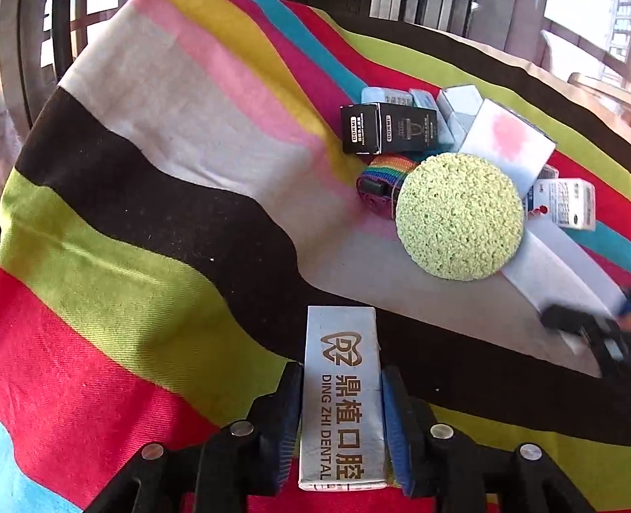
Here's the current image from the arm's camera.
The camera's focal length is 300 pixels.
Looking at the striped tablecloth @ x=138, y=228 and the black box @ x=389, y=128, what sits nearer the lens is the striped tablecloth.
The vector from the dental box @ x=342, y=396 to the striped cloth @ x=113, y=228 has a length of 11.5 cm.
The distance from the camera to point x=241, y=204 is 13.1 cm.
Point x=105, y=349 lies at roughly 7.8 cm from the camera.
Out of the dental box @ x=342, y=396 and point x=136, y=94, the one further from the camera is point x=136, y=94.
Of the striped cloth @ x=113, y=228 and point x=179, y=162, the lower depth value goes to the striped cloth @ x=113, y=228.
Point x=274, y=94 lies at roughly 18.3 cm from the camera.
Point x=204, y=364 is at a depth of 10.0 cm.
